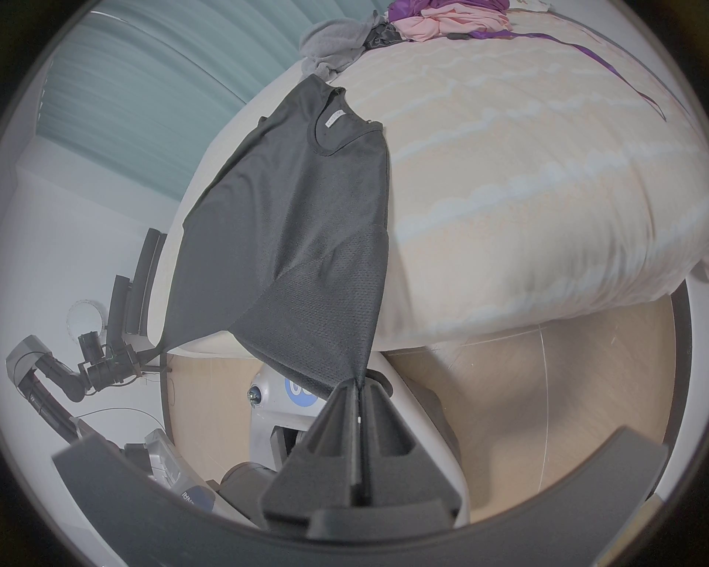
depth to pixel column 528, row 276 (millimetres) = 91
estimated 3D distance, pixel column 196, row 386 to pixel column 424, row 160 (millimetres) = 1866
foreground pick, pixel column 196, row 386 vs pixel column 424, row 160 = pixel column 424, row 160
